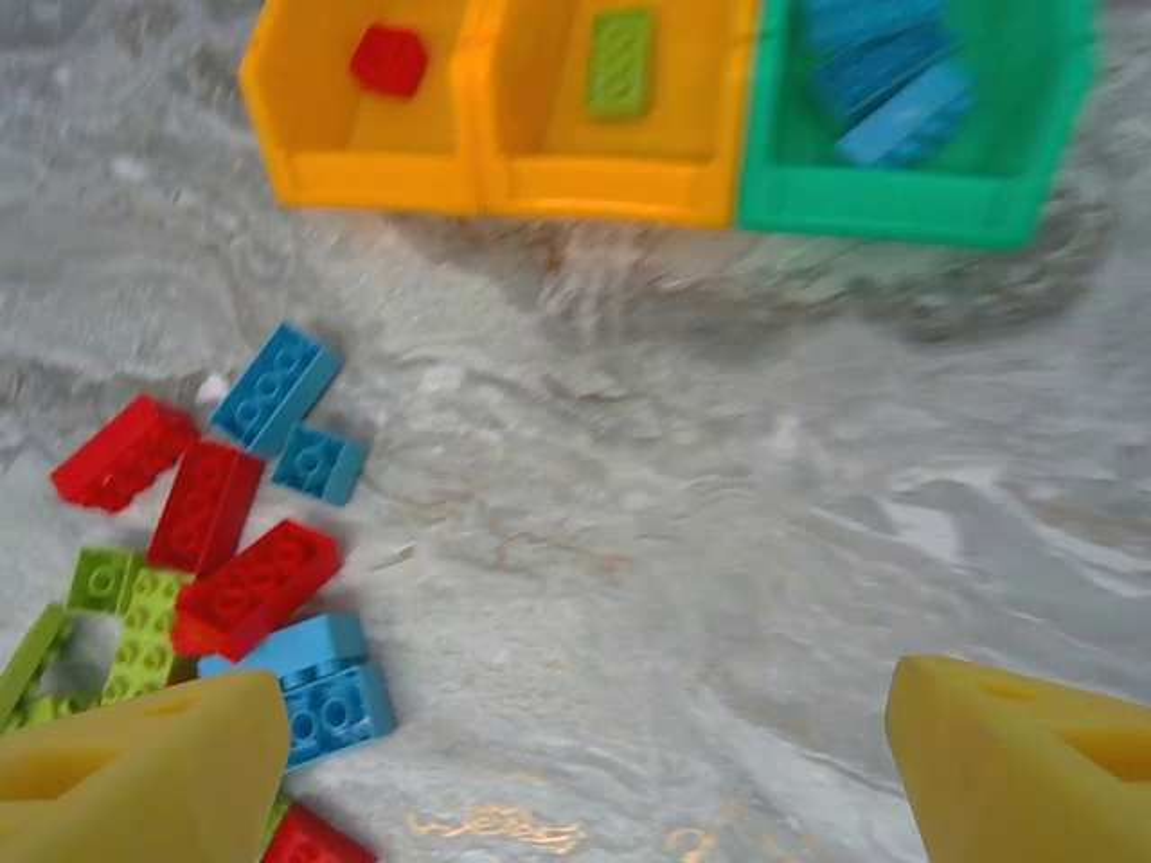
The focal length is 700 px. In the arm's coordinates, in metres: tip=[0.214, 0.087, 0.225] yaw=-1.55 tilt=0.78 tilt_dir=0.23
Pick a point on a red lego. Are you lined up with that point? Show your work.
Red lego: at (387, 60)
Spot straight below the gripper: (690, 670)
Error right in the image ~ -0.145 m
Error up in the image ~ 0.330 m
Image right, in the arm's axes = (cos(yaw), sin(yaw)) = (cos(-1.55), sin(-1.55)) = (0.021, -1.000)
Image up, in the arm's axes = (-sin(yaw), cos(yaw)) = (1.000, 0.021)
Move = error right * image right + error up * image up = -0.145 * (0.021, -1.000) + 0.330 * (1.000, 0.021) = (0.327, 0.152) m
Target = tip + move = (0.214, 0.087) + (0.327, 0.152) = (0.541, 0.239) m
Distance to move = sqrt(0.327**2 + 0.152**2) = 0.361 m
Lined up (within 0.02 m)? 0.361 >= 0.02, so no
